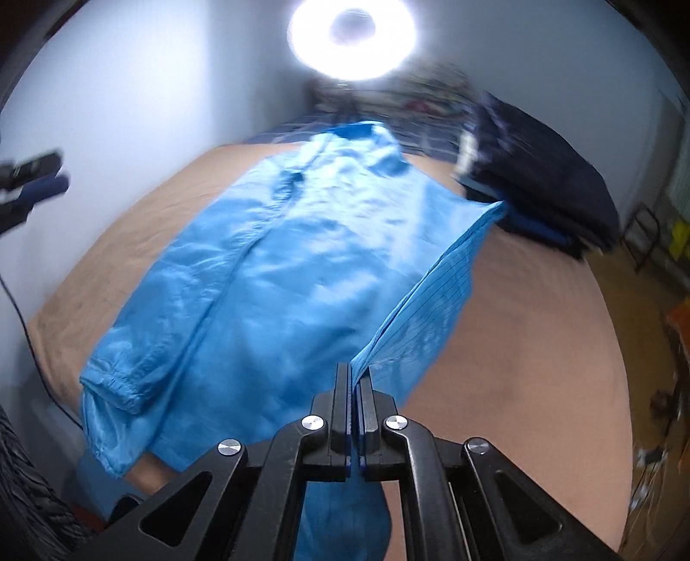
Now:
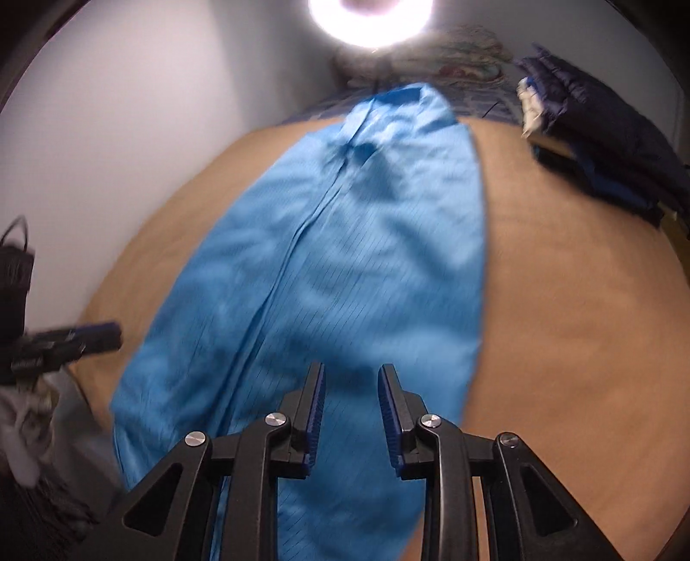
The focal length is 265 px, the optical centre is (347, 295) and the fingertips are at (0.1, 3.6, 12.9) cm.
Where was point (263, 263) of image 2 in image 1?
[215, 270]
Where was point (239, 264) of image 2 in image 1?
[195, 270]
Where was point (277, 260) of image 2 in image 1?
[227, 269]
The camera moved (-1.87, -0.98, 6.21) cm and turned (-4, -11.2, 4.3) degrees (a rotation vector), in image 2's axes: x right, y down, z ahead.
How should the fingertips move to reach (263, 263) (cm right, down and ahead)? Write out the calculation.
Same point in image 1: (215, 270)
Lens distortion: too large to triangulate
Depth by eye ≈ 24.2 cm
Right of the camera ≈ -8.0 cm
Down from the camera ≈ -3.1 cm
From the fingertips = (right, down, depth) − fingertips = (-8.0, -3.1, 24.2) − (0.1, 3.6, 12.9) = (-8.1, -6.7, 11.3) cm
If I closed now, would that point be between the fingertips? no
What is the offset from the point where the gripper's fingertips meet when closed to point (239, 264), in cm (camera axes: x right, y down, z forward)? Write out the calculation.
Same point in image 1: (195, 270)
Lens distortion: too large to triangulate
Depth by eye ≈ 24.9 cm
Right of the camera ≈ -10.8 cm
Down from the camera ≈ -3.1 cm
From the fingertips = (right, down, depth) − fingertips = (-10.8, -3.1, 24.9) − (0.1, 3.6, 12.9) = (-10.9, -6.7, 12.0) cm
If I closed now, would that point be between the fingertips? no
